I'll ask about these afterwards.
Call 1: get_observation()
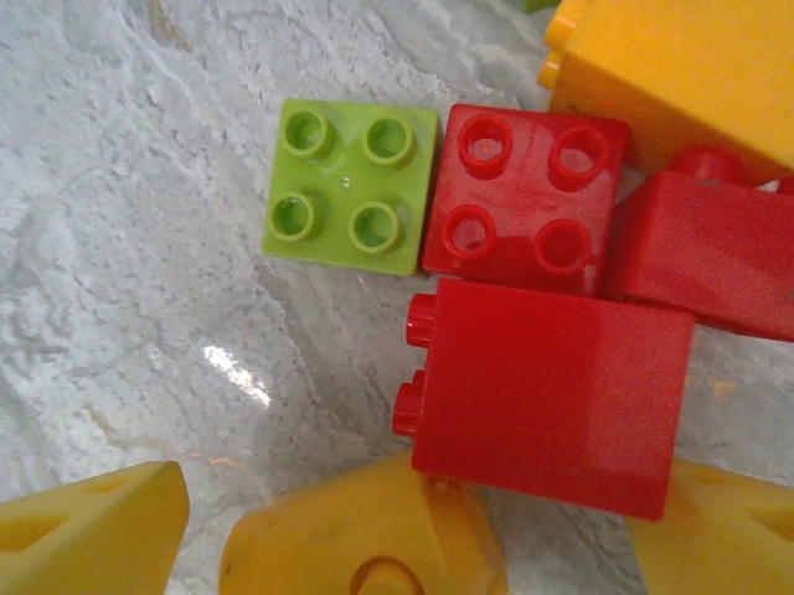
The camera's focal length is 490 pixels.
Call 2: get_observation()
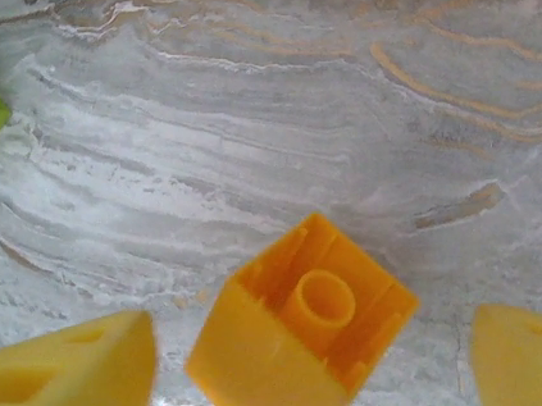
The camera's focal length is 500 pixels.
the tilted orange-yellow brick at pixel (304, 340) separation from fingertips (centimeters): 0.3
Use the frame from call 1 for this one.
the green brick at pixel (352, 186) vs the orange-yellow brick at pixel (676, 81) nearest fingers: green brick
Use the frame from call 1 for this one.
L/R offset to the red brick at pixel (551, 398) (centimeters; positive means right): +2.2
